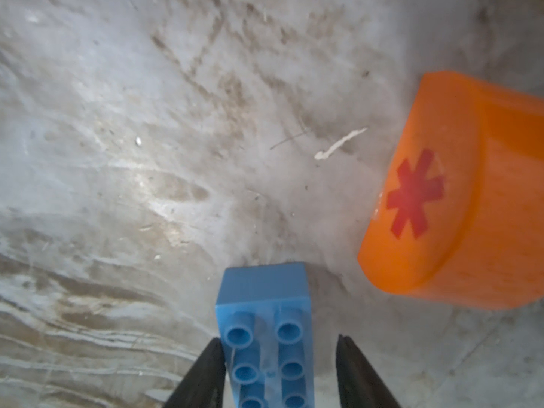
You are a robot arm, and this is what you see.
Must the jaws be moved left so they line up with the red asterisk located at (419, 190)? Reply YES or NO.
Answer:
NO
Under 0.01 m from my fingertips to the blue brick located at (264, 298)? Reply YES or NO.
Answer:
NO
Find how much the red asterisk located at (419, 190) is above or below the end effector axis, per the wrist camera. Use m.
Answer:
0.061 m up.
